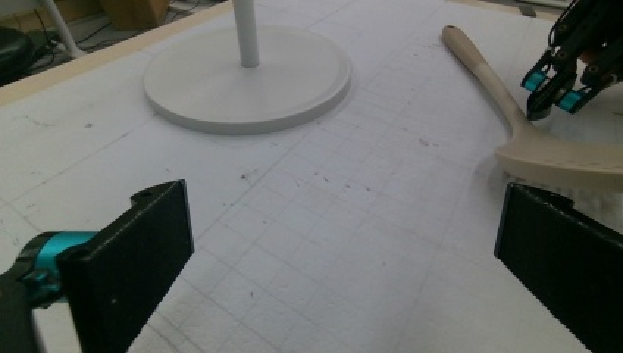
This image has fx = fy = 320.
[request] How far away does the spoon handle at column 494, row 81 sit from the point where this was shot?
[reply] 317 millimetres
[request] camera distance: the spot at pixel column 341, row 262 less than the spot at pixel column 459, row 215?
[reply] yes
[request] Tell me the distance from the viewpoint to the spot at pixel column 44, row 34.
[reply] 1787 millimetres
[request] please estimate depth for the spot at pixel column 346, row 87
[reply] 308 millimetres
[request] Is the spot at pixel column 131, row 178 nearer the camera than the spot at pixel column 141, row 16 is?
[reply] yes
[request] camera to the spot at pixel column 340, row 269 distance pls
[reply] 175 millimetres
